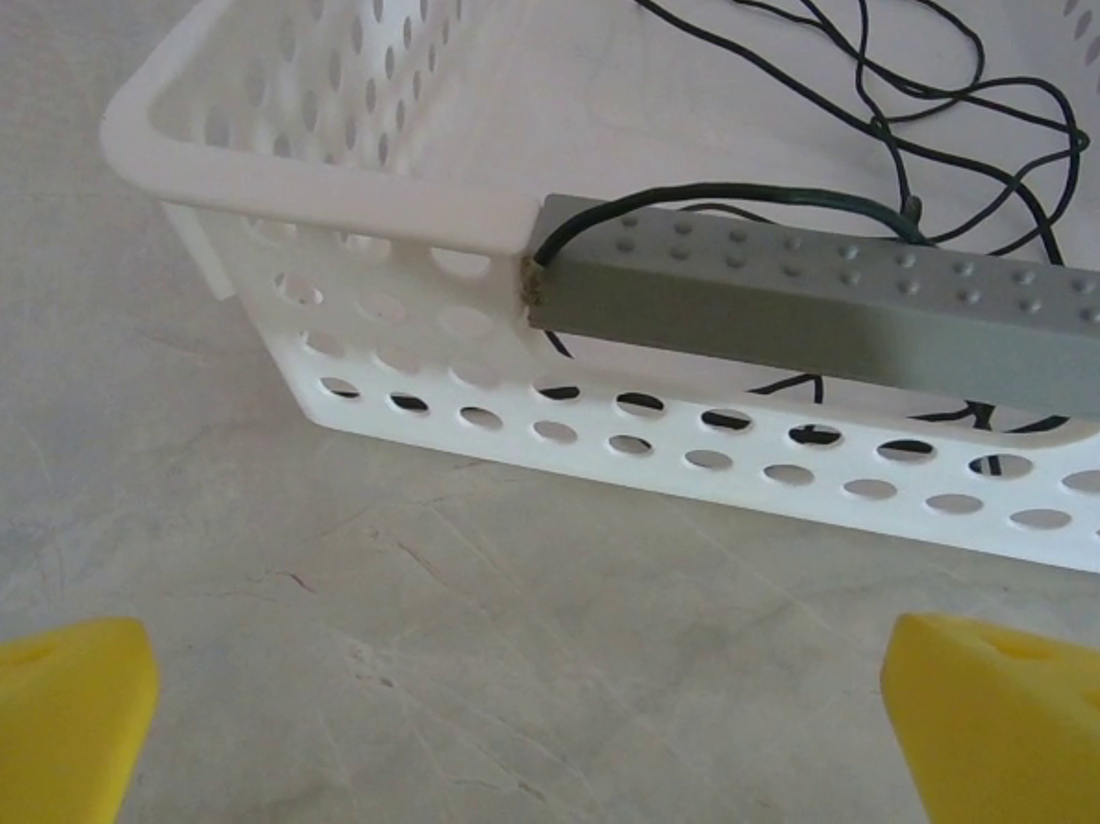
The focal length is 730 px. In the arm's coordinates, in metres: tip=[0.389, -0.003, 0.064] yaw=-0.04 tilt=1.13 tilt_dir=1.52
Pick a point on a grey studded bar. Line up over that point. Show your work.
Grey studded bar: at (886, 313)
Where the gripper would land: (513, 740)
Gap right in the image: about 0.036 m
Gap up in the image: about 0.020 m
Image right, in the arm's axes = (cos(yaw), sin(yaw)) = (cos(-0.04), sin(-0.04)) = (0.999, -0.040)
Image up, in the arm's axes = (-sin(yaw), cos(yaw)) = (0.040, 0.999)
Move = gap right * image right + gap up * image up = 0.036 * (0.999, -0.040) + 0.020 * (0.040, 0.999) = (0.037, 0.019) m
New position = tip + move = (0.389, -0.003) + (0.037, 0.019) = (0.426, 0.016) m
Length of the move = sqrt(0.037^2 + 0.019^2) = 0.042 m
Lined up before the move (within 0.02 m)? 0.042 >= 0.02, so no
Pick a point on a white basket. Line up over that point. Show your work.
White basket: at (397, 134)
Where the gripper would land: (513, 740)
Gap right in the image: about -0.031 m
Gap up in the image: about 0.147 m
Image right, in the arm's axes = (cos(yaw), sin(yaw)) = (cos(-0.04), sin(-0.04)) = (0.999, -0.040)
Image up, in the arm's axes = (-sin(yaw), cos(yaw)) = (0.040, 0.999)
Move = gap right * image right + gap up * image up = -0.031 * (0.999, -0.040) + 0.147 * (0.040, 0.999) = (-0.025, 0.148) m
New position = tip + move = (0.389, -0.003) + (-0.025, 0.148) = (0.364, 0.145) m
Length of the move = sqrt((-0.025)^2 + 0.148^2) = 0.150 m
Lined up before the move (within 0.02 m)? 0.150 >= 0.02, so no
